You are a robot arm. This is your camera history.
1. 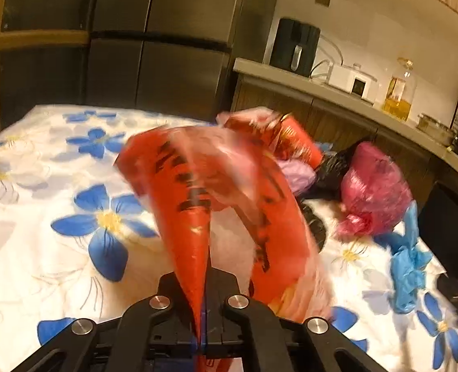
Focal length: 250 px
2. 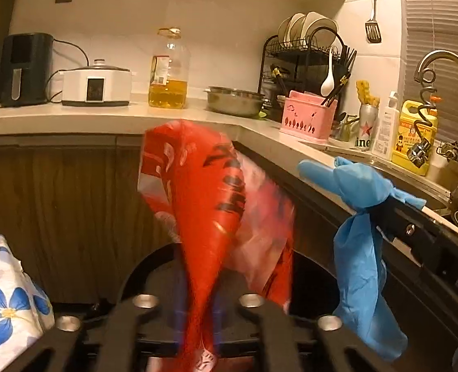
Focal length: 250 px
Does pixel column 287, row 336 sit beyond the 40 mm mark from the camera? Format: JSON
{"answer": true}
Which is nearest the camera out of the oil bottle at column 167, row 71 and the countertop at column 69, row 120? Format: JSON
{"answer": "countertop"}
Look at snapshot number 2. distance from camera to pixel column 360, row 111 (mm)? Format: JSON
{"answer_mm": 841}
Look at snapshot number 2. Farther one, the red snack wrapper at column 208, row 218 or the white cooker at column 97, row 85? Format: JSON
{"answer": "white cooker"}
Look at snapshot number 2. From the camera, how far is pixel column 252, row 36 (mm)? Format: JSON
{"answer_mm": 1157}
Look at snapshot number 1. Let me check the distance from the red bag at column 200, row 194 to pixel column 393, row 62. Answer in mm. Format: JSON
{"answer_mm": 1629}
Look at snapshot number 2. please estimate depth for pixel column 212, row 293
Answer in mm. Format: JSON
{"answer_mm": 87}
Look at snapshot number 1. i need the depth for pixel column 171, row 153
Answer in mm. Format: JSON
{"answer_mm": 108}
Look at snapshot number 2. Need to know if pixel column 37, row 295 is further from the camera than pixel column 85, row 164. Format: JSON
{"answer": false}
